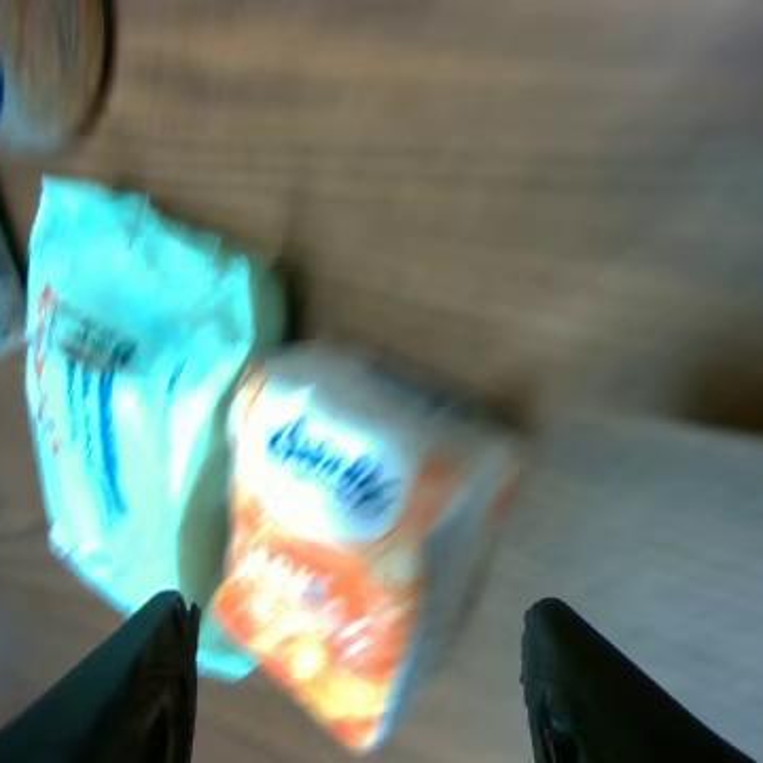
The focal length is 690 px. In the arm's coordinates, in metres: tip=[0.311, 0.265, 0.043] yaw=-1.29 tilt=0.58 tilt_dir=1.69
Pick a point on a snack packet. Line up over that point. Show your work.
Snack packet: pixel (371, 469)
Going straight down, the gripper lands at: (518, 485)
Error right in the picture ≈ -0.017 m
Error up in the picture ≈ 0.010 m
Picture right, in the arm's axes = (cos(yaw), sin(yaw)) = (cos(-1.29), sin(-1.29)) = (0.277, -0.961)
Picture up, in the arm's axes = (-sin(yaw), cos(yaw)) = (0.961, 0.277)
Move = error right · picture right + error up · picture up = -0.017 · (0.277, -0.961) + 0.010 · (0.961, 0.277) = (0.005, 0.019) m
Goal = tip + move = (0.311, 0.265) + (0.005, 0.019) = (0.316, 0.284) m
Distance to move = √(0.005² + 0.019²) = 0.01965 m
Already lined up (within 0.02 m)? 0.01965 < 0.02, so yes
